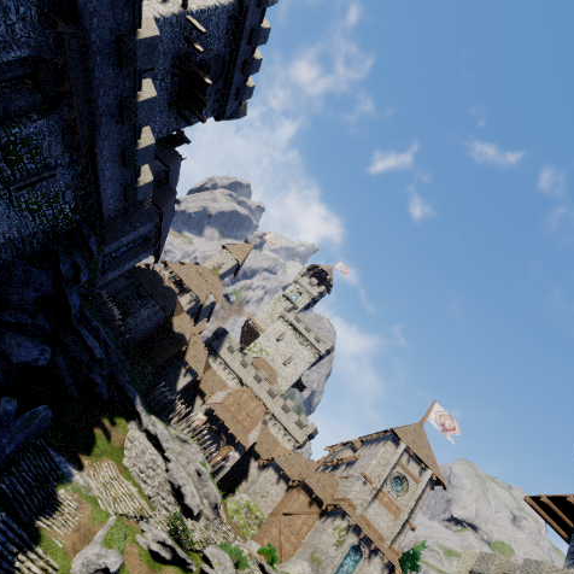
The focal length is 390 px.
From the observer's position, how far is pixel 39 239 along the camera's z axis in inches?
829

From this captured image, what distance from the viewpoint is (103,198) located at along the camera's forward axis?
2214 centimetres

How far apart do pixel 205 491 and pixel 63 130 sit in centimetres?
2679

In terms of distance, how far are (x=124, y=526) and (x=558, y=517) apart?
93.5 feet

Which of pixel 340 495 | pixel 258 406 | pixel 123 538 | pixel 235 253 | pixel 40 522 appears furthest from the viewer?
pixel 235 253

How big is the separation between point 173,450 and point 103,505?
8388 mm

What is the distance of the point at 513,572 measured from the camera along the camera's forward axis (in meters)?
21.0

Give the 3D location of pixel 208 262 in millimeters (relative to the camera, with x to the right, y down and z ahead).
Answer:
(-11579, -3640, 55393)

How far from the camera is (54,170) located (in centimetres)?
1832

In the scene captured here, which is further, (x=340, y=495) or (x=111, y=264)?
(x=340, y=495)

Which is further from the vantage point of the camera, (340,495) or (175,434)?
(340,495)

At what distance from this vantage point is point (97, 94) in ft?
54.5

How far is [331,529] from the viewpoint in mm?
33339

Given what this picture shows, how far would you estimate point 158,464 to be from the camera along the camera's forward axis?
2914 cm

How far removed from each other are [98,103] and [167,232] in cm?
1678

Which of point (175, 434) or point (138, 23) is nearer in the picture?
point (138, 23)

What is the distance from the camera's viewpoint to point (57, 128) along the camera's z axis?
1685 centimetres

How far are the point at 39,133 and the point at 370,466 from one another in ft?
121

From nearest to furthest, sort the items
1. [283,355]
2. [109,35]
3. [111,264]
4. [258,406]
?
1. [109,35]
2. [111,264]
3. [258,406]
4. [283,355]

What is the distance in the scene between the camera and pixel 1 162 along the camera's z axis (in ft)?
52.6

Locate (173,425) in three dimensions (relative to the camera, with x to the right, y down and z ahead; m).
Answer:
(-9.69, 11.60, 32.41)

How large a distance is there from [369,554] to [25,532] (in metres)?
27.5

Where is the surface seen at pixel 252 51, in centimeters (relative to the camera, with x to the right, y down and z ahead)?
(-288, -1927, 3102)
